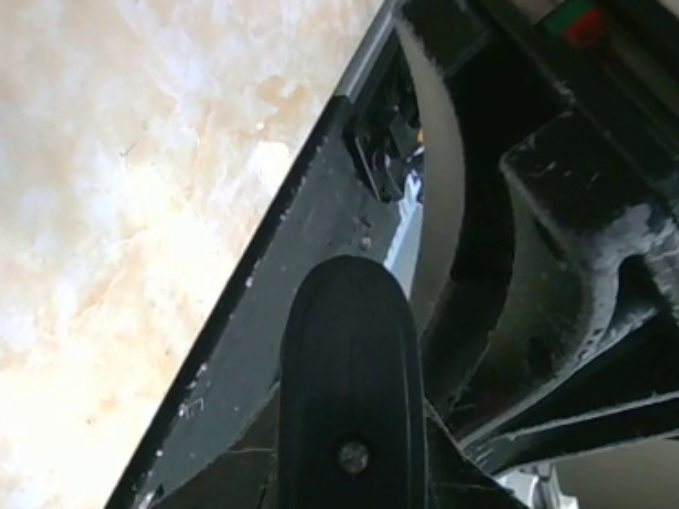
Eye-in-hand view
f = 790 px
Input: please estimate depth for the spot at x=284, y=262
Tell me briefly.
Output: Close to 0.435 m.
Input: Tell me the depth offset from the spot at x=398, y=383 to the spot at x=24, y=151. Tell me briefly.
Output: Approximately 0.198 m.
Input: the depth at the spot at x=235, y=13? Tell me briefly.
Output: Roughly 0.387 m from the viewpoint.
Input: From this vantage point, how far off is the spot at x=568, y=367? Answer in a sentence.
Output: It's roughly 0.127 m from the lens.
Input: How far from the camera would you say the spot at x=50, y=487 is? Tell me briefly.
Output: Somewhere near 0.294 m.
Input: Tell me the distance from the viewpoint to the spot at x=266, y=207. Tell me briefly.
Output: Estimated at 0.421 m.
